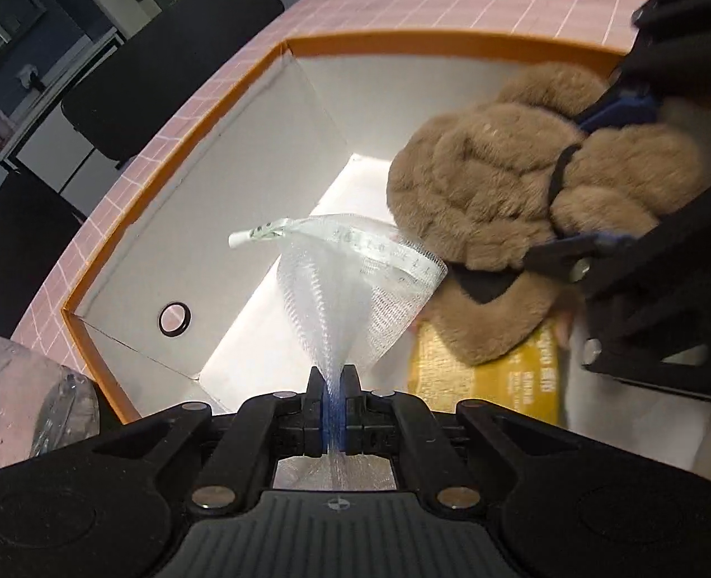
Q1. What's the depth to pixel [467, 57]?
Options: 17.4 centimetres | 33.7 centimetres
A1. 17.4 centimetres

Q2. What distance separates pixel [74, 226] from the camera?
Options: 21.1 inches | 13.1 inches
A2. 21.1 inches

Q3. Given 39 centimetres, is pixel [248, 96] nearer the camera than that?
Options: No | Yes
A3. Yes

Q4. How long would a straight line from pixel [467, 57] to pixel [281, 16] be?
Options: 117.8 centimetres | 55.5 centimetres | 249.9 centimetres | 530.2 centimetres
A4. 55.5 centimetres

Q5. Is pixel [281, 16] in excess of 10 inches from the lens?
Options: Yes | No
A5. Yes

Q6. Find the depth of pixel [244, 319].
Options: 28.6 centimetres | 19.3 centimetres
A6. 28.6 centimetres

